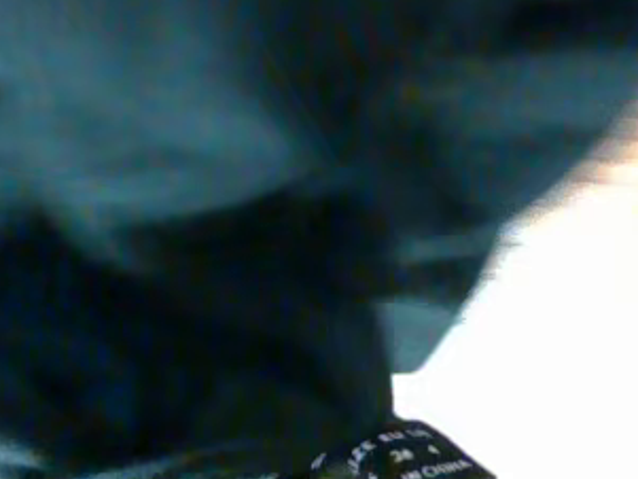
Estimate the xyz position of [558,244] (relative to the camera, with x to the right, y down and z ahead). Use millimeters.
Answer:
(51, 1, 142)

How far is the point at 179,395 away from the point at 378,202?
0.070 meters

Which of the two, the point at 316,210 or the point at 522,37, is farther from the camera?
the point at 316,210

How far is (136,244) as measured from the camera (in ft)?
0.507

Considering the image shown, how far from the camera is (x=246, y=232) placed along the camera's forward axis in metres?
0.150

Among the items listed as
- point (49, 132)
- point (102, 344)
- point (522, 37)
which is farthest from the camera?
point (102, 344)

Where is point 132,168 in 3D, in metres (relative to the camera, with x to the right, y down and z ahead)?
(-0.037, -0.014, 0.144)

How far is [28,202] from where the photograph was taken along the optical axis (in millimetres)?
151

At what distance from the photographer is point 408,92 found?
0.130 m

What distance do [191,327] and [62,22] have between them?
0.069 m

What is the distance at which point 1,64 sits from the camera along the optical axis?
0.136m

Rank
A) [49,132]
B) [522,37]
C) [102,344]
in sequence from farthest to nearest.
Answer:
[102,344] > [49,132] > [522,37]

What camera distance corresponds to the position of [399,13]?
0.123m

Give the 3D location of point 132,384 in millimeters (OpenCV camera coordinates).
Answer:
(-44, 35, 169)

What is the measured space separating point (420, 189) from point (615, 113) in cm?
4.0

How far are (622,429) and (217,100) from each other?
125 mm

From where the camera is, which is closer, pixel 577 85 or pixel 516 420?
pixel 577 85

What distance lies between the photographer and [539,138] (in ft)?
0.429

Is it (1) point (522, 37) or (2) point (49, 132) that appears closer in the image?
(1) point (522, 37)

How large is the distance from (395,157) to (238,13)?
3.9 cm

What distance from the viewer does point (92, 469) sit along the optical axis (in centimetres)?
17.6

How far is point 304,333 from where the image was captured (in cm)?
15.8

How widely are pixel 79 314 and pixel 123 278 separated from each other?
0.050ft
